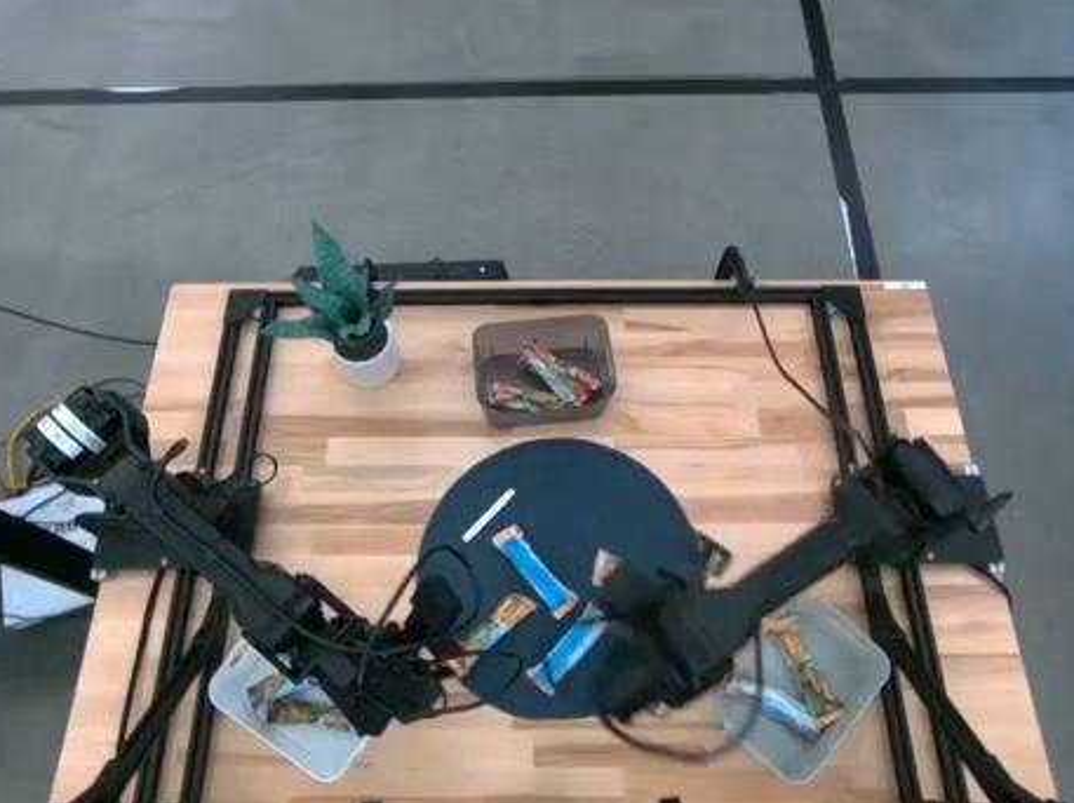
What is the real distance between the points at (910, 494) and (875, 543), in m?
0.079
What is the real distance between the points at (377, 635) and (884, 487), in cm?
52.3
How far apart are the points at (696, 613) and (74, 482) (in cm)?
54.6
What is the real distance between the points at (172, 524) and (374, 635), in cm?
23.7
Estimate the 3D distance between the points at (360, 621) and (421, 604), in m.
0.066
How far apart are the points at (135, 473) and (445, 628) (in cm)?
34.4
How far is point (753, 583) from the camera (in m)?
0.643
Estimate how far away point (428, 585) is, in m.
0.813
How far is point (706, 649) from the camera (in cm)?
63.4
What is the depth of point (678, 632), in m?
0.644
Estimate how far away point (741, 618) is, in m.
0.636
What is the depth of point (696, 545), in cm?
81.0
